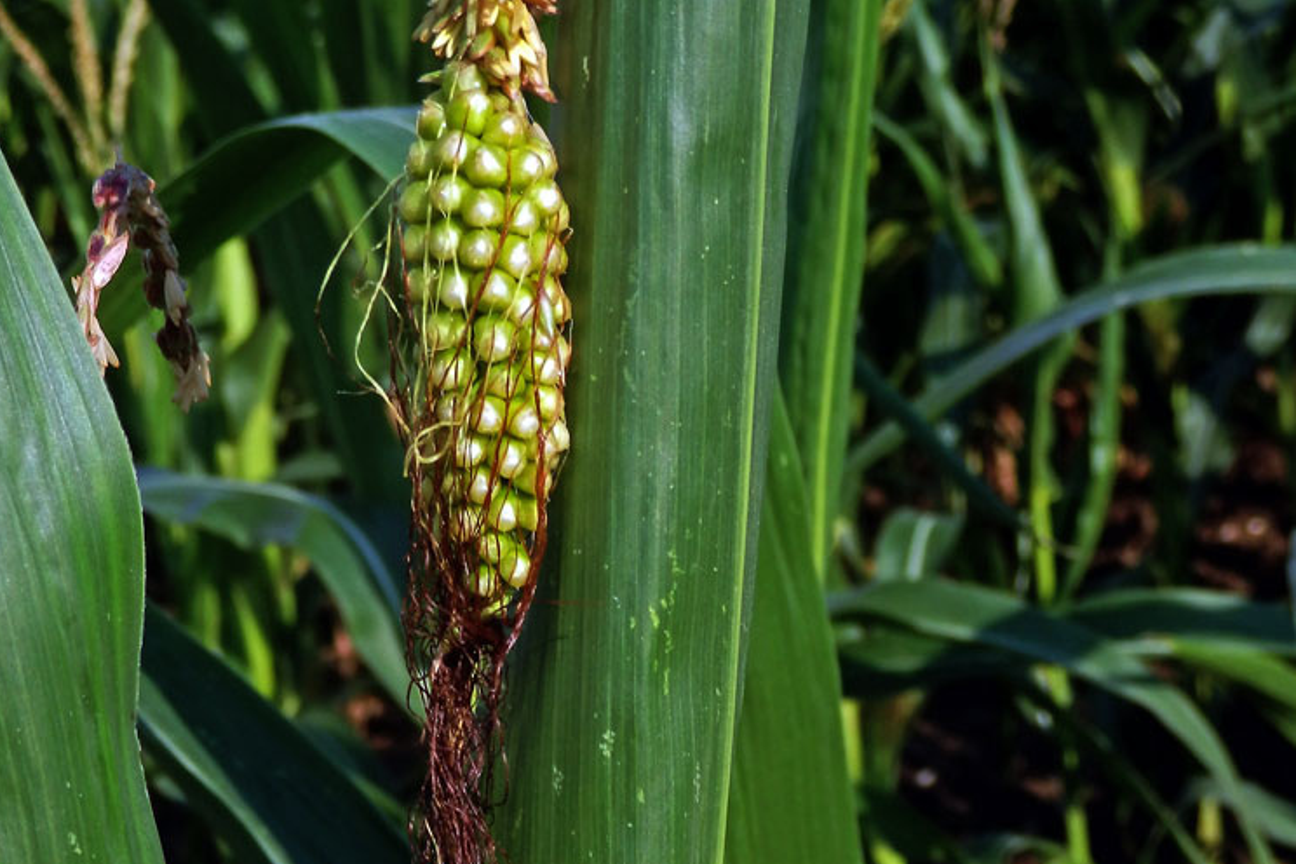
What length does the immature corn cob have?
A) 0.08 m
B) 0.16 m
A
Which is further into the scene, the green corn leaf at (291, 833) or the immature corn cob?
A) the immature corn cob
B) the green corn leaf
B
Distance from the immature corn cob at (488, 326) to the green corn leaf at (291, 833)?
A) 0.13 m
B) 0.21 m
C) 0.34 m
B
